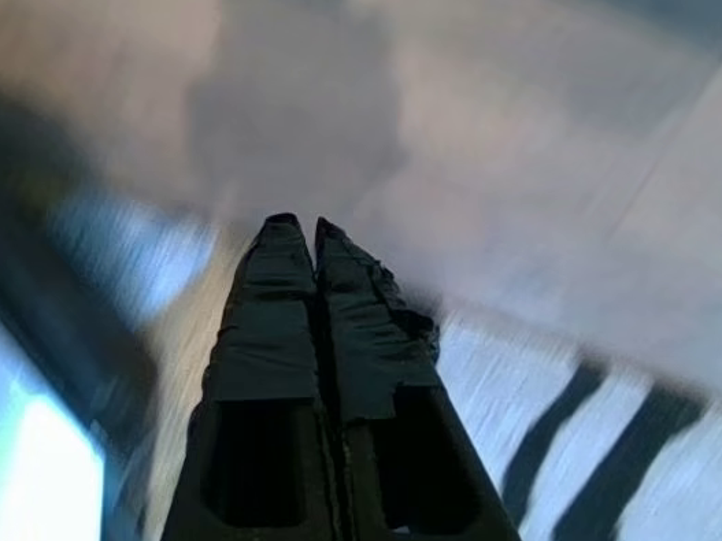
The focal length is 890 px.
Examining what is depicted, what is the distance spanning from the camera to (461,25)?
21.01 inches

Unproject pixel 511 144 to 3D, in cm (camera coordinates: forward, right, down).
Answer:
(56.5, 8.8, -7.7)

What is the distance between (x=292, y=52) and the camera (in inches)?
21.18

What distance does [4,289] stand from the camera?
0.34 m

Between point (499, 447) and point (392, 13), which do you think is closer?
point (392, 13)

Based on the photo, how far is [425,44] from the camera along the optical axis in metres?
0.54

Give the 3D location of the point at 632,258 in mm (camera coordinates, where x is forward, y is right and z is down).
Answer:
(597, 168, -7)

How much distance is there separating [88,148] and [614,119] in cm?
32.4

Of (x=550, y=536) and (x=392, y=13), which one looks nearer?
(x=392, y=13)

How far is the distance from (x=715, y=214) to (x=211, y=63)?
12.75 inches

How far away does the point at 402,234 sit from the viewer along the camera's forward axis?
58.8 cm

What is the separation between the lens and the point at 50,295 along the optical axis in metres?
0.37

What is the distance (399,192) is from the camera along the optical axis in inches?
22.63

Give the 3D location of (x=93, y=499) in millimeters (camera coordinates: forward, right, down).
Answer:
(384, -121, 103)

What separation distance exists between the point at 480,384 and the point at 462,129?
18.1 cm

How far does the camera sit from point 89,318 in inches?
16.03

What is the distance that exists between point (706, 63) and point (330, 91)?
8.46 inches

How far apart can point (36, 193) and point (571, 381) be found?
1.262ft

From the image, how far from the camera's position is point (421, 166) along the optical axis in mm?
567

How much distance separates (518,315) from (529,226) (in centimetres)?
6.3

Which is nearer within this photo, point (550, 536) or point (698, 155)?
point (698, 155)
